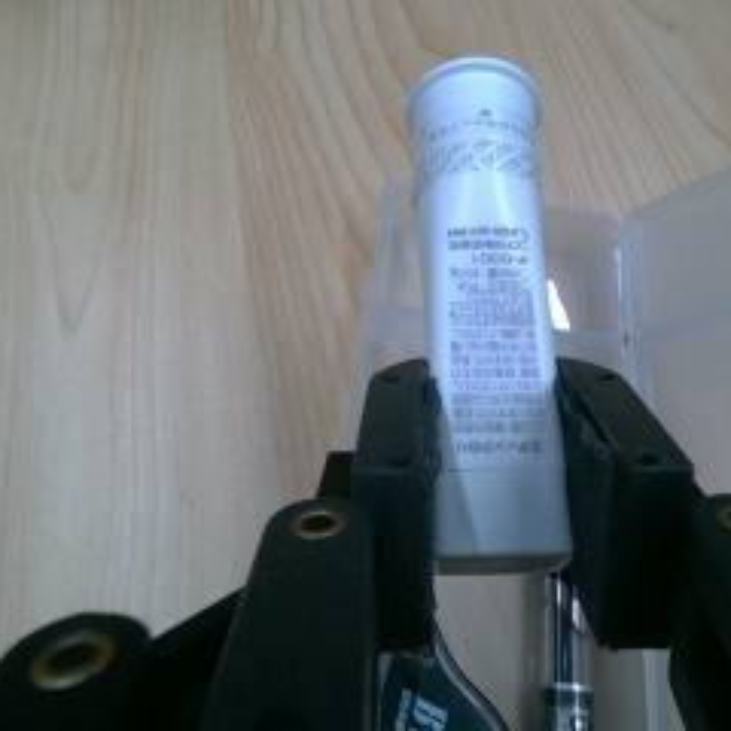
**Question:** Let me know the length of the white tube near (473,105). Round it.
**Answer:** Approx. 7 centimeters.

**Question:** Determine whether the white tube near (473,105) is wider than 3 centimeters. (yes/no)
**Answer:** No.

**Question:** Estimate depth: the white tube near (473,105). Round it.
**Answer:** Approx. 10 centimeters.

